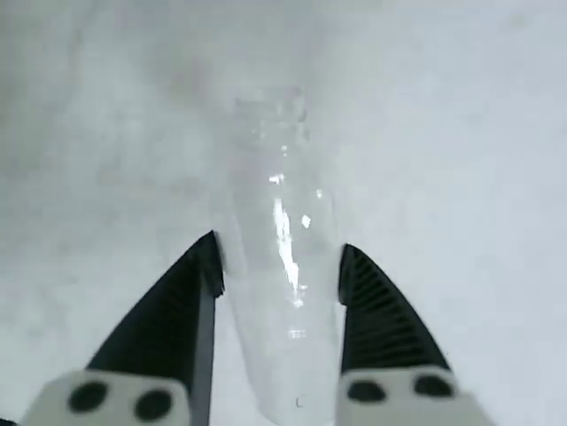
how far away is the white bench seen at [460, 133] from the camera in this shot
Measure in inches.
6.3 in

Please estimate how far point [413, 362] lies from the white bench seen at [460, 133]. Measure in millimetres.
106 mm

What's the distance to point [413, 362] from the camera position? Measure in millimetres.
87 mm

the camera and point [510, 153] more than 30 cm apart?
No

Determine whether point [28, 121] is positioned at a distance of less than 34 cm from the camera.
Yes

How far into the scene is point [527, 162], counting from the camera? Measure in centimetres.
16.6 cm

